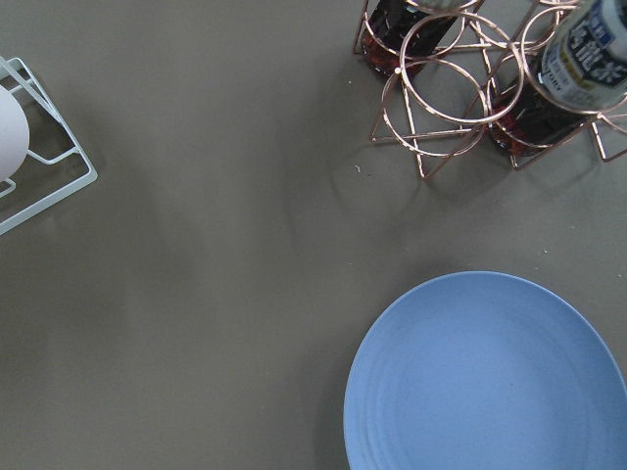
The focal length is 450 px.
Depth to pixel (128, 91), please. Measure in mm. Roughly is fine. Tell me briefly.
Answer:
Maybe 408mm.
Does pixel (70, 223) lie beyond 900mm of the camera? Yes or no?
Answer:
no
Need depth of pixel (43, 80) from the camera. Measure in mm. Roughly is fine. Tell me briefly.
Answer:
Close to 404mm.
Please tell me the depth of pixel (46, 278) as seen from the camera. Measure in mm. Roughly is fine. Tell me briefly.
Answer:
Depth: 369mm.
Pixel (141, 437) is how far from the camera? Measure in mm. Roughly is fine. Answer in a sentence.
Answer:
It's about 349mm away.
